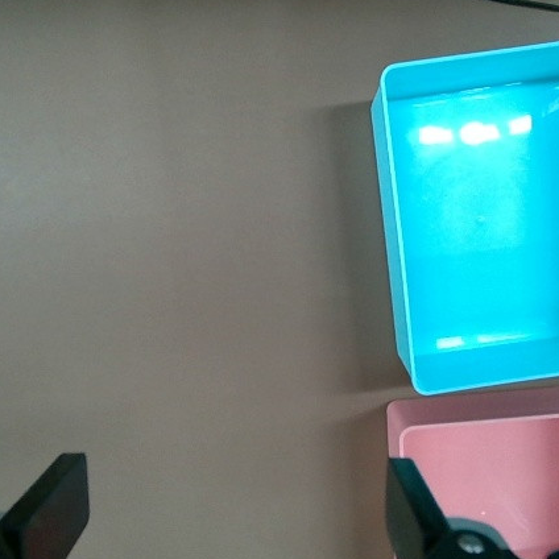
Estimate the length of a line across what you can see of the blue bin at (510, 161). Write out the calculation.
True span ≈ 32.1 cm
Edge pixels: (501, 50), (536, 378)
Span in pixels = √((536 − 501)² + (378 − 50)²) = 330 px
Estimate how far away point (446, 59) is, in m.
0.469
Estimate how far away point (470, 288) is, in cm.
59.9
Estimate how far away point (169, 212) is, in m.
0.584
